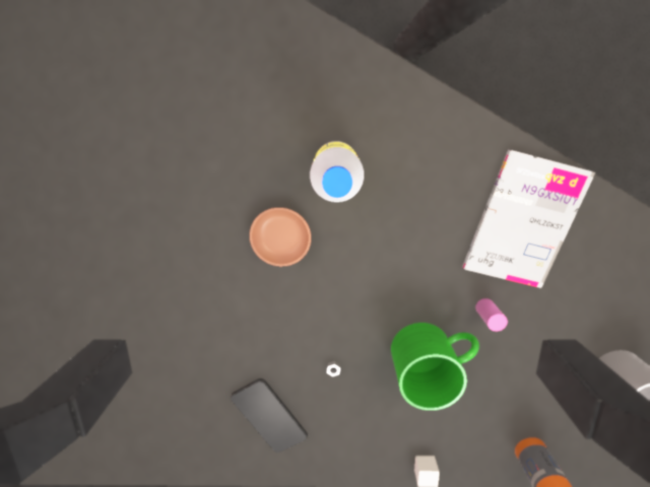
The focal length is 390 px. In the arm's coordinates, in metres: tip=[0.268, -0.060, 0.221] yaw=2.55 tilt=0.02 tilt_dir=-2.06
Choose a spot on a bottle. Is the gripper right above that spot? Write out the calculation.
Bottle: pixel (336, 175)
Going straight down, the gripper lands at: (332, 176)
Gap right in the picture ≈ 0.004 m
Gap up in the picture ≈ 0.001 m
Picture right, in the arm's axes = (cos(yaw), sin(yaw)) = (cos(2.55), sin(2.55)) = (-0.830, 0.558)
Picture up, in the arm's axes = (-sin(yaw), cos(yaw)) = (-0.558, -0.830)
Move = gap right · picture right + gap up · picture up = 0.004 · (-0.830, 0.558) + 0.001 · (-0.558, -0.830) = (-0.004, 0.001) m
New position = tip + move = (0.268, -0.060) + (-0.004, 0.001) = (0.264, -0.059) m
Length of the move = √((-0.004)² + 0.001²) = 0.004 m
Lined up (within 0.02 m)? 0.004 < 0.02, so yes
